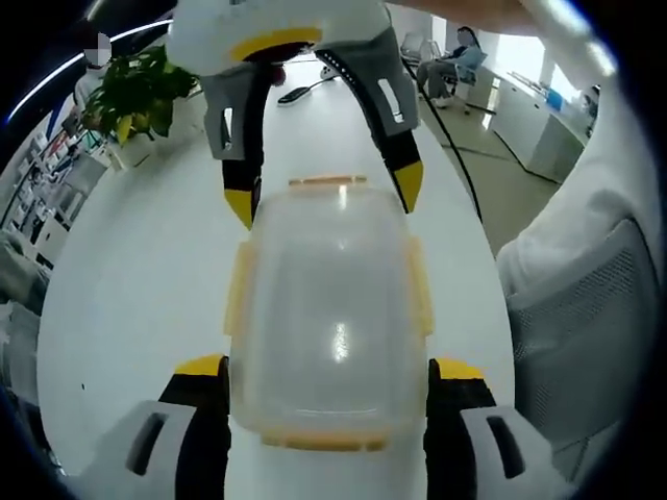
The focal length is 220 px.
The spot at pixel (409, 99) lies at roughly nine centimetres from the camera.
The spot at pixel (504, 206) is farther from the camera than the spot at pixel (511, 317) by one hundred one centimetres.
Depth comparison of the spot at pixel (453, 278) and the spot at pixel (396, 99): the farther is the spot at pixel (453, 278).
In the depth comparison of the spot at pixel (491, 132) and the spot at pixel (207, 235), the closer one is the spot at pixel (207, 235).
